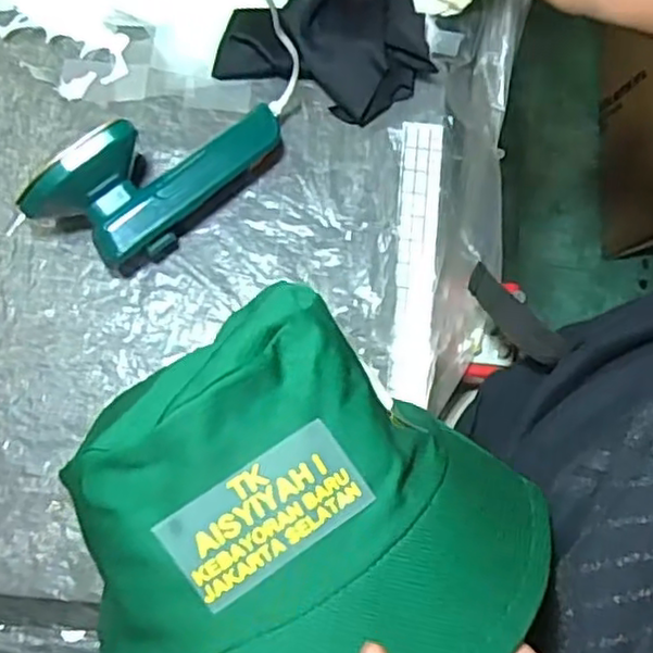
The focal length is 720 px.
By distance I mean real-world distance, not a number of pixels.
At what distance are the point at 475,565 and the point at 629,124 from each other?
4.559 ft

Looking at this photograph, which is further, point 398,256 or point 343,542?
point 398,256

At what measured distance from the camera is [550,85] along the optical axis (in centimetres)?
154.3

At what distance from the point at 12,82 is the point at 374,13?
298 millimetres

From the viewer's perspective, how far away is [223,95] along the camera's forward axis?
59.3cm

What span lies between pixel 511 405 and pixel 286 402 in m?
0.246

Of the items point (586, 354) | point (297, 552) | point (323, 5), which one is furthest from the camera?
point (323, 5)

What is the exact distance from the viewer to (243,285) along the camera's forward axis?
0.553m

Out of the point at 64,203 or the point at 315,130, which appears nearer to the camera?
the point at 64,203

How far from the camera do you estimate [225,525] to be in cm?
25.2

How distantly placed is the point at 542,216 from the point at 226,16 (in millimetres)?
1027

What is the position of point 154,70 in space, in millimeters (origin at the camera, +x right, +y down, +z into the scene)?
(-139, -208, 589)

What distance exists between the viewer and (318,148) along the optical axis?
58.4cm

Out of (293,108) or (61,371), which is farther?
(293,108)

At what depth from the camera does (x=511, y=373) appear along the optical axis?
506 mm

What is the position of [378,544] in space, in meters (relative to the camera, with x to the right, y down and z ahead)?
(0.019, 0.079, 0.262)

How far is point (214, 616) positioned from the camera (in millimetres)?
246

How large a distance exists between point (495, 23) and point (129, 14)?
31.6 cm

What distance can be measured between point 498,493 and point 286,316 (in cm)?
12.1

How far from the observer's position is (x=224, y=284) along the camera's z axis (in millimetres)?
553

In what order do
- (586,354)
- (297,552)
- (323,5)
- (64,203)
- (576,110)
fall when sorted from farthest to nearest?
(576,110), (323,5), (64,203), (586,354), (297,552)

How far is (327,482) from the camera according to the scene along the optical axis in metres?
0.262

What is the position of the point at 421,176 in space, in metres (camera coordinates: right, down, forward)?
(0.076, -0.120, 0.581)
